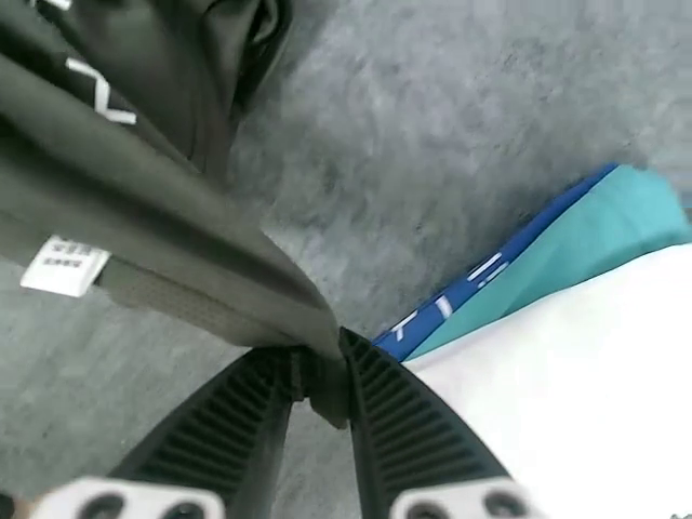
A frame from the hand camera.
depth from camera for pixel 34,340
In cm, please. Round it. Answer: 22 centimeters
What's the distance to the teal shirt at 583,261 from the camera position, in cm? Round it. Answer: 23 centimeters
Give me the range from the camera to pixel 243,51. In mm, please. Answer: 206 millimeters
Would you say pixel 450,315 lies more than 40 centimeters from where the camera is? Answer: no
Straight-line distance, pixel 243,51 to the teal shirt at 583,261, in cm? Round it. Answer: 18 centimeters
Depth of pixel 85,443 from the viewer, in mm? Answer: 230 millimeters
